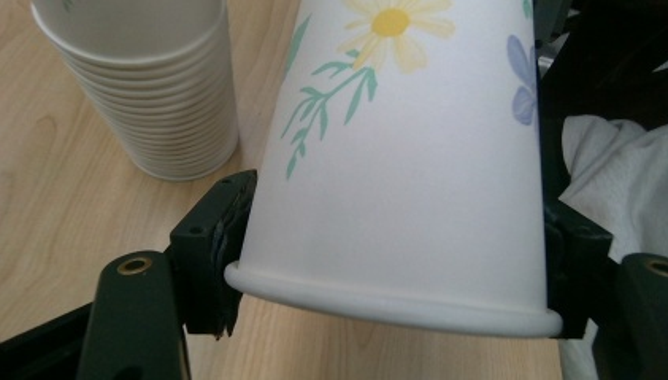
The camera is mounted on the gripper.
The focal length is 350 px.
Which object has the greater depth, point (x=261, y=282) or the held cup located at (x=149, y=86)?
=> the held cup located at (x=149, y=86)
Compute the norm of the vector from point (x=142, y=113) to the held cup located at (x=149, y=86).
=> ~0.8 in
Which is closer to the camera if you compare point (x=337, y=226) and point (x=197, y=364)?
=> point (x=337, y=226)
What's the distance to point (x=142, y=113) from the camera position?
=> ~6.2 in
If you stretched a string from point (x=337, y=226) straight to point (x=289, y=263), how long would it be?
=> ~0.5 in
What's the camera depth reading for point (x=573, y=97)?
=> ~14.6 in
Say the depth of point (x=159, y=120).
=> ~6.4 in
